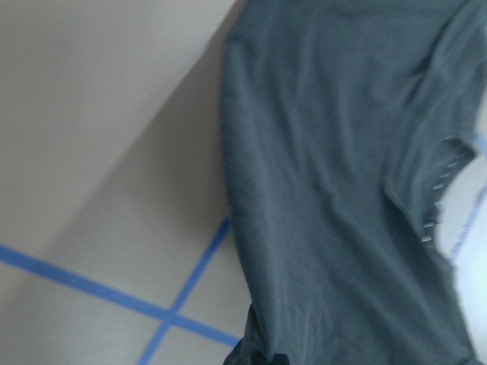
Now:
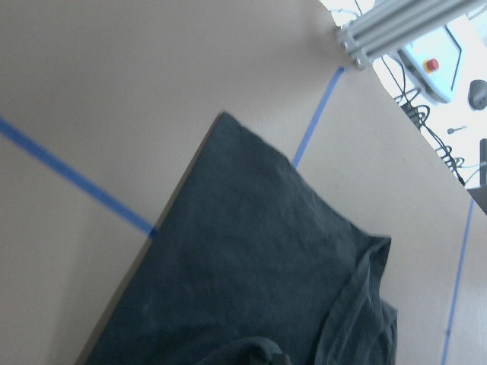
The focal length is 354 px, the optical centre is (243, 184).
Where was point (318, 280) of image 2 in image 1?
out of view
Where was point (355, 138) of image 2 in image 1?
out of view
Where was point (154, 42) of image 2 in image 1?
out of view
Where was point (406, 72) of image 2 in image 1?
out of view
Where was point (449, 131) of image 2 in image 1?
out of view
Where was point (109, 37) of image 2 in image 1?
out of view
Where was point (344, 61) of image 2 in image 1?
out of view
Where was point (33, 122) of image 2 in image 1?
out of view
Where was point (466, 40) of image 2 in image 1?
out of view
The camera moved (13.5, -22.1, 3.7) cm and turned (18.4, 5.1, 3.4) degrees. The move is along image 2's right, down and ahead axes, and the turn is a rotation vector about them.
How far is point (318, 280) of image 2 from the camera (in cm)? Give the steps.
In image 1: out of view, so can't triangulate
Depth by eye ≈ 43.0 cm
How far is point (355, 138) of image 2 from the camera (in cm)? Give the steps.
In image 1: out of view, so can't triangulate
Depth by eye ≈ 51.3 cm
